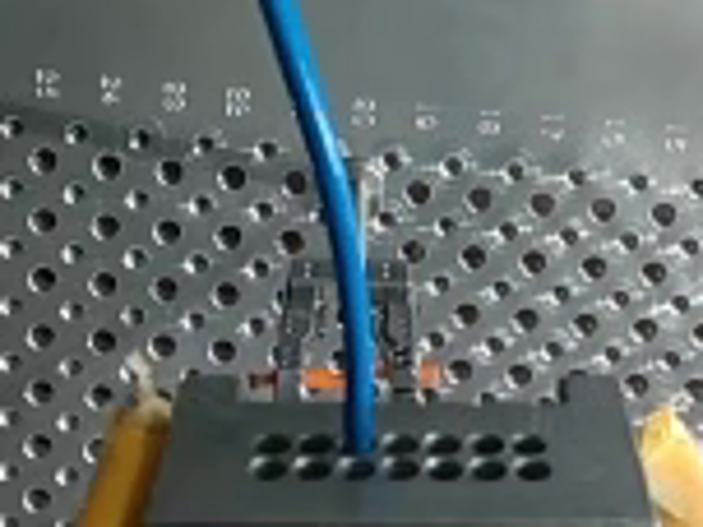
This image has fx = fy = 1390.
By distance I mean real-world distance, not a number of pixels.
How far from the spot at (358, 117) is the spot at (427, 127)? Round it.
2 cm.

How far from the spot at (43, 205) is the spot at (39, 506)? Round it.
11 cm.

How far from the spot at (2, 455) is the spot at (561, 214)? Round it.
21 cm.

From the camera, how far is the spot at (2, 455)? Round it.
48 cm.

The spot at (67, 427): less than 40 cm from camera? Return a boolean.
False

